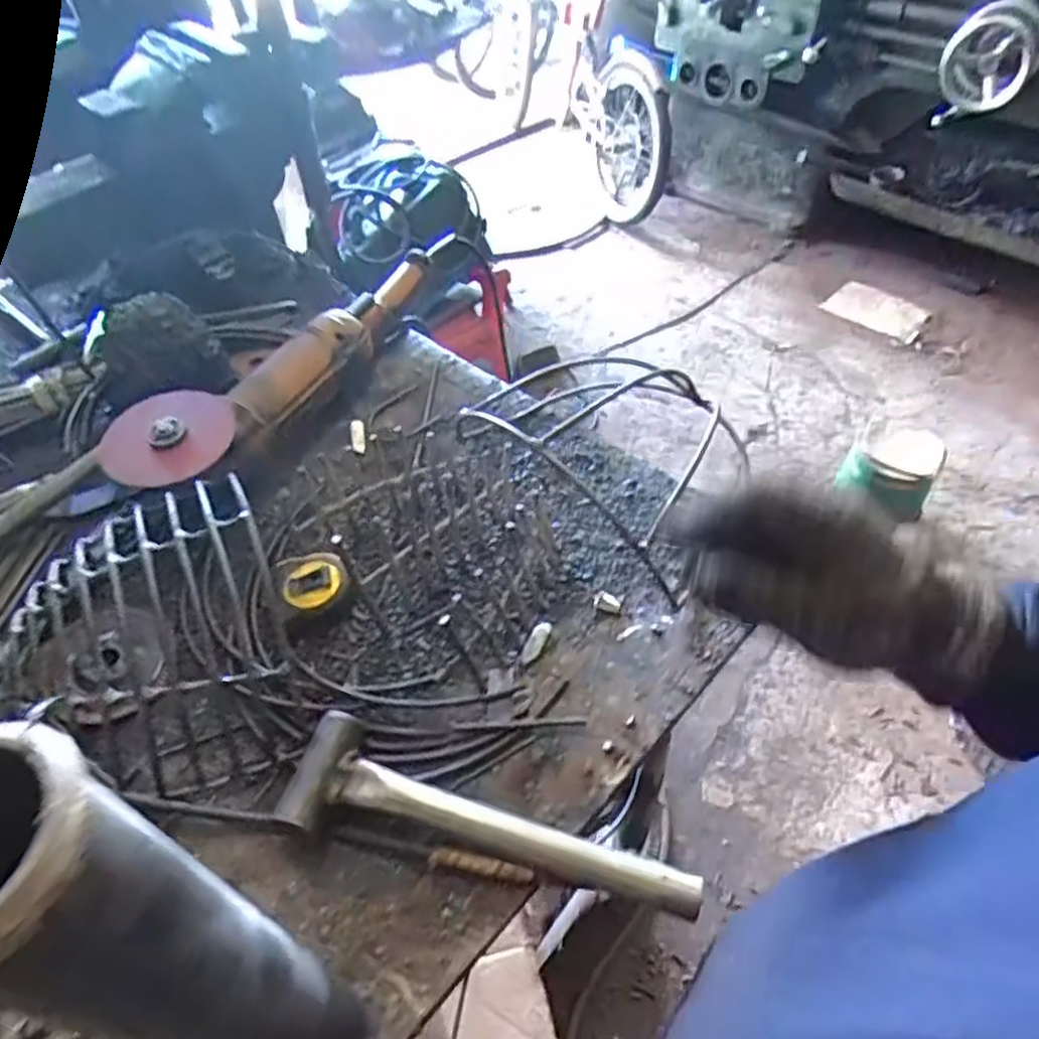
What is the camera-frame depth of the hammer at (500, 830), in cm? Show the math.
Edges: (308, 743), (695, 919)
Physical size across the line of sight: about 25.0 cm
Apparent size = sqrt((695 - 308)^2 + (919 - 743)^2) = 425 px
Focal length: about 730 px
Depth = focal length * physical size / apparent size = 730 * 25.0 / 425 = 42.9 cm
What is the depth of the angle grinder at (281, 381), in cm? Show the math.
Edges: (96, 451), (446, 255)
Physical size across the line of sight: about 36.9 cm
Apparent size = sqrt((446 - 96)^2 + (451 - 255)^2) = 401 px
Depth = focal length * physical size / apparent size = 730 * 36.9 / 401 = 67.2 cm
